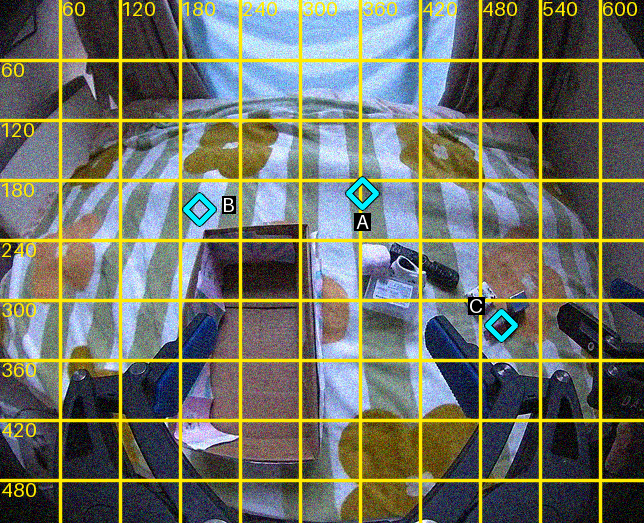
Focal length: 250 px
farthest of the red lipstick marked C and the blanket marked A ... blanket
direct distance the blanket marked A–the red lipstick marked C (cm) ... 39.0
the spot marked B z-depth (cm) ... 47.7
